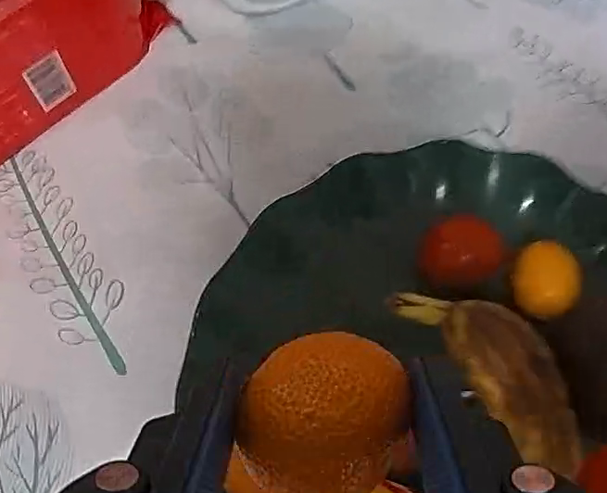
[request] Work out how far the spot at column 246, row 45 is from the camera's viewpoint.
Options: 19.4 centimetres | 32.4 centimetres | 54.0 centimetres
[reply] 32.4 centimetres
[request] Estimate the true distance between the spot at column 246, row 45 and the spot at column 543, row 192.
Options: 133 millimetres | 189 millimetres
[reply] 189 millimetres
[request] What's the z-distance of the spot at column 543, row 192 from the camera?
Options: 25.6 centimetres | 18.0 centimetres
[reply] 25.6 centimetres
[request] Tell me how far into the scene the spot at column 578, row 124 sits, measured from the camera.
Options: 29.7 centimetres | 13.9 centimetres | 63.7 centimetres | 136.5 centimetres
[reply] 29.7 centimetres
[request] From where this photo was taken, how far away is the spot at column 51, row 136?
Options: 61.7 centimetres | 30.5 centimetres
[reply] 30.5 centimetres
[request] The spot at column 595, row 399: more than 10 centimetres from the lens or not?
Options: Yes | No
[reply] Yes
